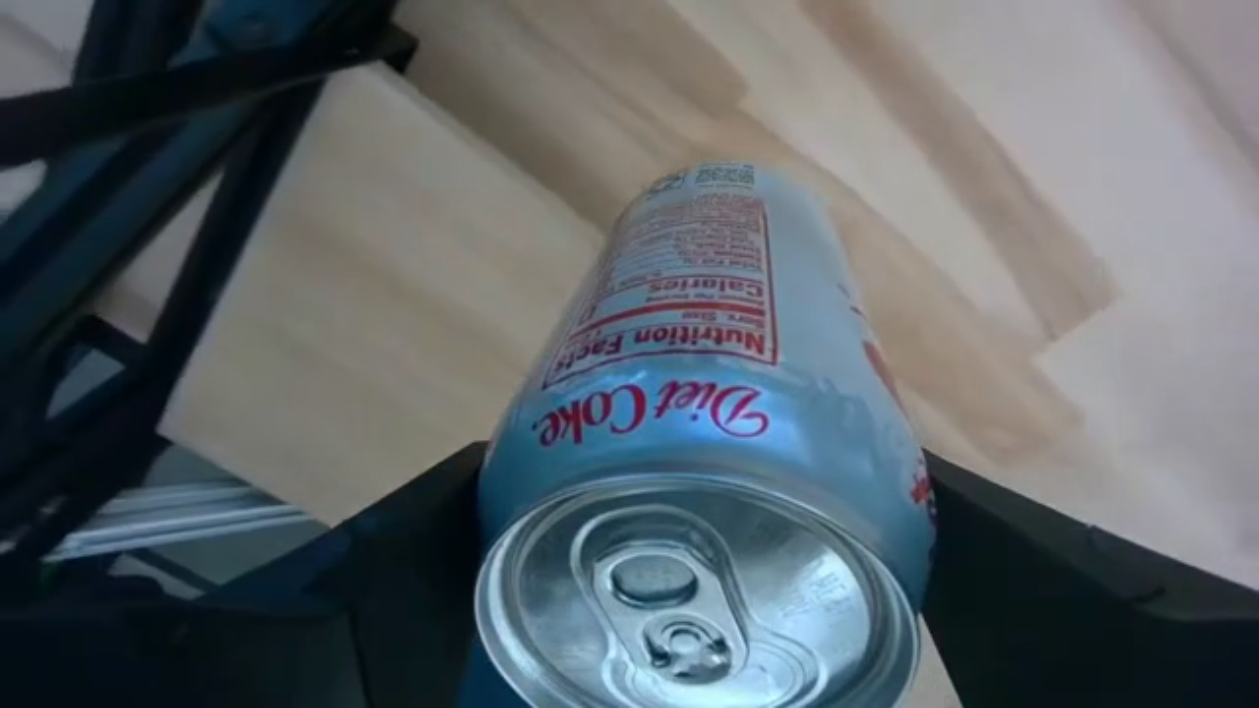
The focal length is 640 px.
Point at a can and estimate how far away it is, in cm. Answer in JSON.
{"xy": [705, 502], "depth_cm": 7.8}
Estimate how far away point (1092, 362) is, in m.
0.271
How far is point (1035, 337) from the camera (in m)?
0.267
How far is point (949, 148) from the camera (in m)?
0.230
